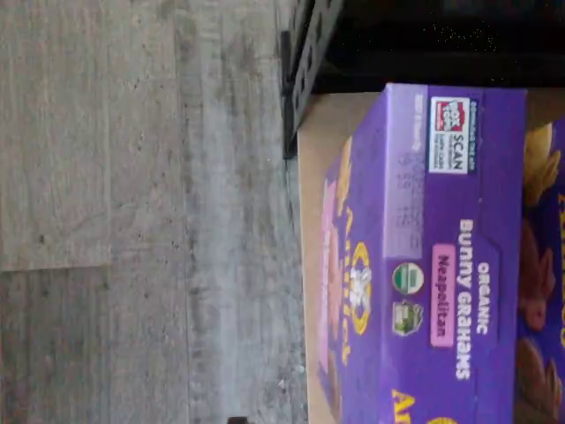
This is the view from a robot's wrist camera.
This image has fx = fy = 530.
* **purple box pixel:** column 424, row 266
